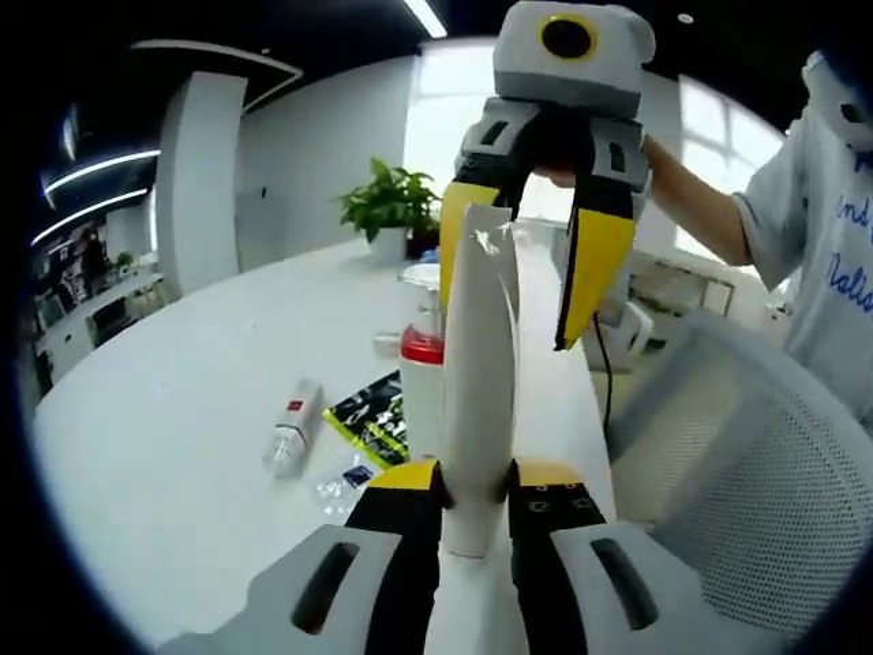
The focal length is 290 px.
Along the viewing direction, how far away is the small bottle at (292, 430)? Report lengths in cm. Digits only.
21.5

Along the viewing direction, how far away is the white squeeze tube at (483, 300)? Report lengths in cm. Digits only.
7.6

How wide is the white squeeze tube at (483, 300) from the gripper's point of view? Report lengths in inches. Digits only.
0.8

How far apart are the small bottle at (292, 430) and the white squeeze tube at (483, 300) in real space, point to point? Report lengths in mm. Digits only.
231

